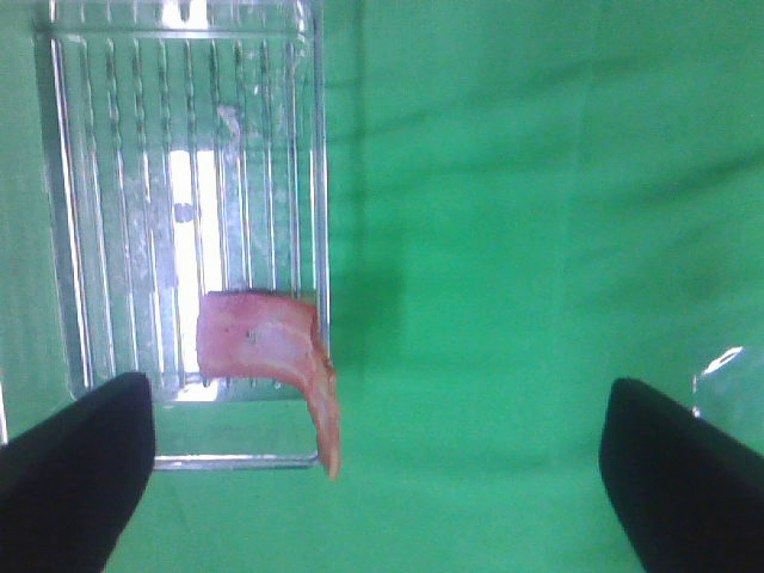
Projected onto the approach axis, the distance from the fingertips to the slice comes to 147 millimeters.
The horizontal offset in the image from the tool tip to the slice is 57 millimeters to the left.
